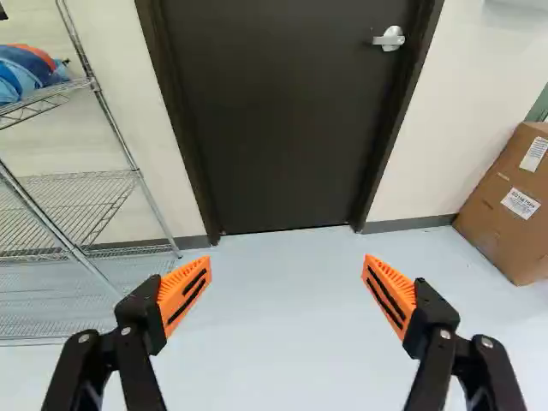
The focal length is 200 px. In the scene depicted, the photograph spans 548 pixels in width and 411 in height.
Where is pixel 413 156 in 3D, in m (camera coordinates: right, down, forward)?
(0.686, -0.297, 1.053)

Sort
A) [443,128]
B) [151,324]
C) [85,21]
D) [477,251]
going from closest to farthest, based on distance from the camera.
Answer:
[151,324], [85,21], [443,128], [477,251]

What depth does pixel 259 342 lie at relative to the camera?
0.839 meters

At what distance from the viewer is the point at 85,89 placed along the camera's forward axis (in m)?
0.711

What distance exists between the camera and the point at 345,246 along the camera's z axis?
1.253 m

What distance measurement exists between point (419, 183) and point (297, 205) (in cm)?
71.6

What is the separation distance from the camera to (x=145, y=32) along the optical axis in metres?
0.601

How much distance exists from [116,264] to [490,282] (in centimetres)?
205.3

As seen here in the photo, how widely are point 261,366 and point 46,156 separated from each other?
4.064 ft

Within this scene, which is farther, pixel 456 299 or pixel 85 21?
pixel 456 299

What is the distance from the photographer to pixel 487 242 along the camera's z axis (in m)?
1.181

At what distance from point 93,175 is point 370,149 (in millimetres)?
1331

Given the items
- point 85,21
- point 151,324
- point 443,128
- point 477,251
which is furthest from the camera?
point 477,251

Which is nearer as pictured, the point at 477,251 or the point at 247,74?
the point at 247,74

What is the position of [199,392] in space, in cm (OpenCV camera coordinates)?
(-28.6, 63.6, 71.4)

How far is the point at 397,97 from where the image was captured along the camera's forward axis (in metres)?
0.866

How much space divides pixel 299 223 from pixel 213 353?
0.821m

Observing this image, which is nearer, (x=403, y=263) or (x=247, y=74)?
(x=247, y=74)

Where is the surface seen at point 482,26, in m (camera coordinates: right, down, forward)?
(0.760, -0.702, 0.723)

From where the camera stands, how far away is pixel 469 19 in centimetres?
70.6

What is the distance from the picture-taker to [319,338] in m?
0.859

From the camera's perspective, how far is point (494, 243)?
1.146 m

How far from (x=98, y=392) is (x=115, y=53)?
3.250 feet
